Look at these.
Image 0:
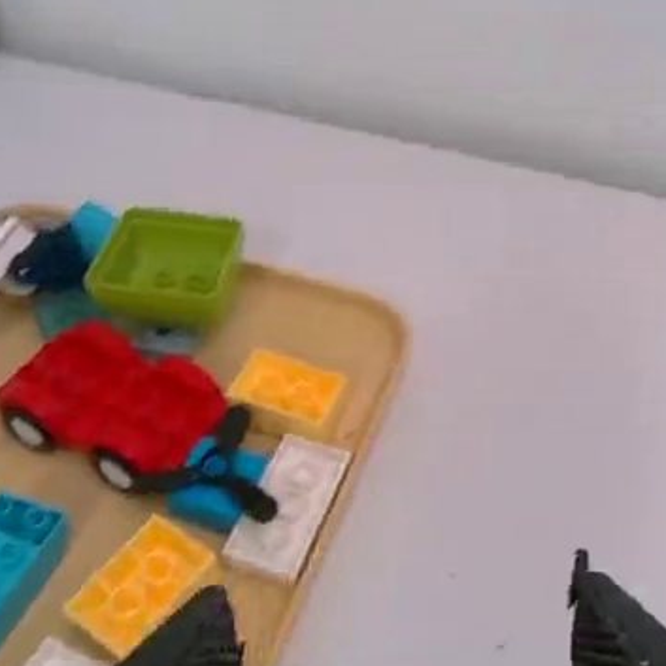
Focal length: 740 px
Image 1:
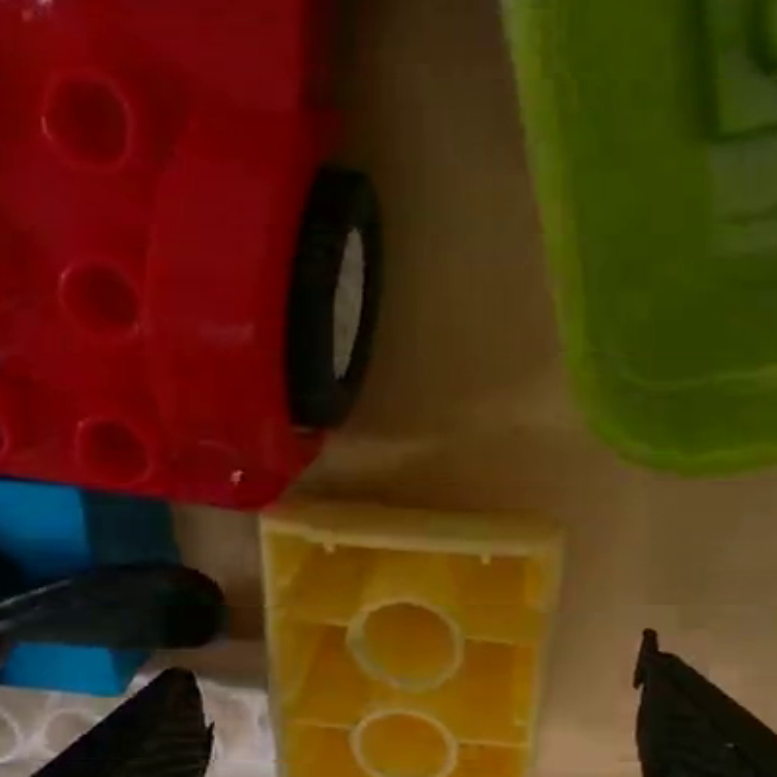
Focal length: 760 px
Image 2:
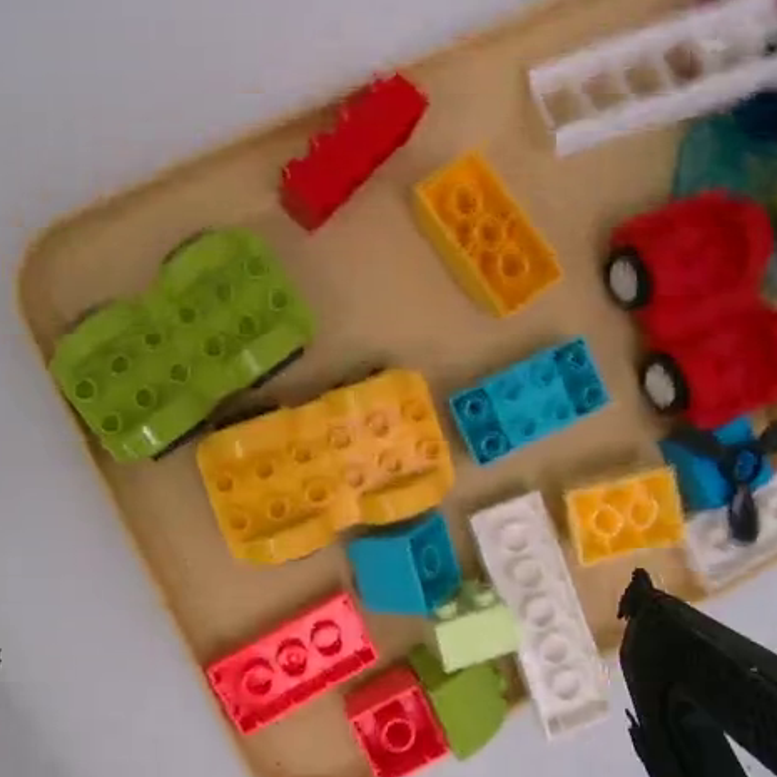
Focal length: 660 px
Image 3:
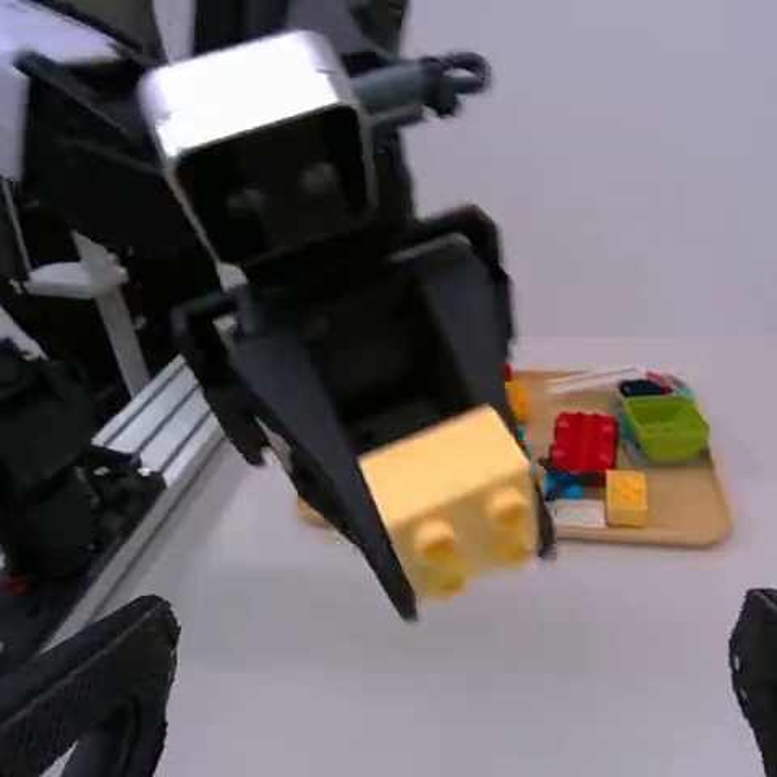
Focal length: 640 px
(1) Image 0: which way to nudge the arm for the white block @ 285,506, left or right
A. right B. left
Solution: B. left
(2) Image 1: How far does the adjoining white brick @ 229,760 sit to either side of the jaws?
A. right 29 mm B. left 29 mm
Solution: B. left 29 mm
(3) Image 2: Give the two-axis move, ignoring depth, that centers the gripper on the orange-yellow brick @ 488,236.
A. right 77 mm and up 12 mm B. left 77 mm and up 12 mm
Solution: A. right 77 mm and up 12 mm
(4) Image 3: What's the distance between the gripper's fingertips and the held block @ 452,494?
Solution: 33 mm
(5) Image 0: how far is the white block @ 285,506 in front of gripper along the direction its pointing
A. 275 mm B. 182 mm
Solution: B. 182 mm
